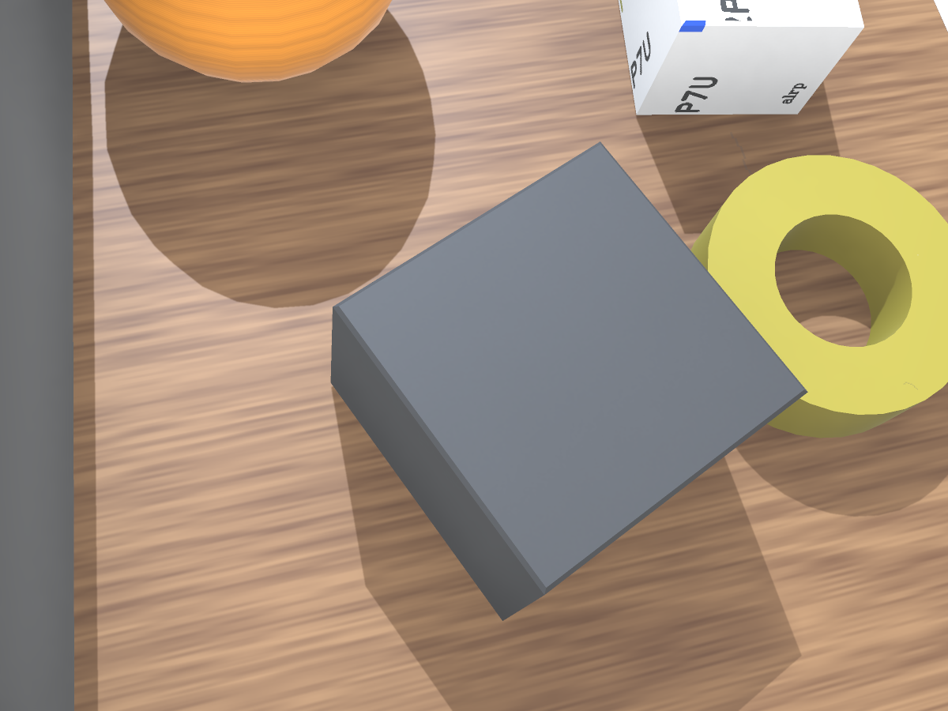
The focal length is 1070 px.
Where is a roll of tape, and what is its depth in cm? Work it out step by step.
Position in the image: (878, 257)
Edge pixels: (785, 159), (897, 414)
Span in pixels = sqrt((897 - 785)**2 + (414 - 159)**2) = 279 px
True span ~ 6.3 cm
Depth = focal length * true span / span in pixels = 1070 * 6.3 / 279 = 24.2 cm
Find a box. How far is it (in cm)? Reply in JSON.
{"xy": [552, 375], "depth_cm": 19.1}
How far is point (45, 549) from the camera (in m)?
0.19
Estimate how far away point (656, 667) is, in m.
0.22
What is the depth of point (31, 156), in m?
0.20
